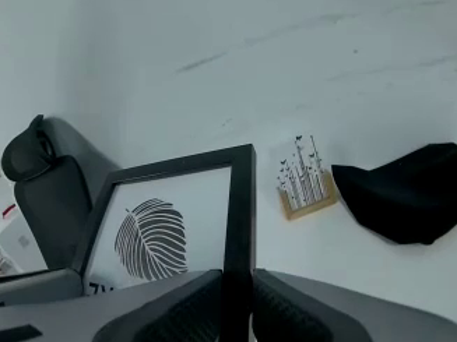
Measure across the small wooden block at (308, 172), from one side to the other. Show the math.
Real span ≈ 10.5 cm
Edges: (276, 183), (328, 166)
Span in the image = √((328 - 276)² + (183 - 166)²) = 55 px
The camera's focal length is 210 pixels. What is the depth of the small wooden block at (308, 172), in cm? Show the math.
Distance from the camera = focal length · real span / span in the image = 210 · 10.5 / 55 = 40.1 cm
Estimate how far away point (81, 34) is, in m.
0.399
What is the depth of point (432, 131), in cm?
34.7
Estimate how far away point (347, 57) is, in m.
0.331
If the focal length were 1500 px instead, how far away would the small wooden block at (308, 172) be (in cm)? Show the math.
Distance from the camera = focal length · real span / span in the image = 1500 · 10.5 / 55 = 286.4 cm
